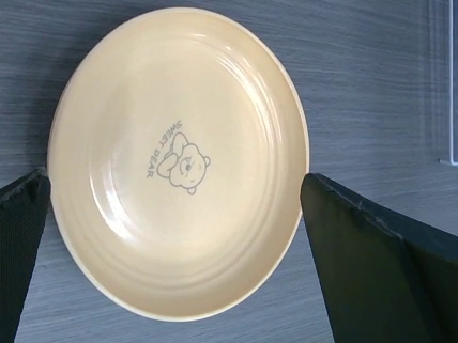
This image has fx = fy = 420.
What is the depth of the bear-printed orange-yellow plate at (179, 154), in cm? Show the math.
Physical span ≈ 19.3 cm
Edge pixels: (178, 9), (178, 320)
Apparent span = 320 − 9 = 311 px
Distance from the camera = focal length × physical span ÷ apparent span = 420 × 19.3 ÷ 311 = 26.1 cm
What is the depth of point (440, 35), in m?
0.474
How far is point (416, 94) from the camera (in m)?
0.448
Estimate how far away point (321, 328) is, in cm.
37.0
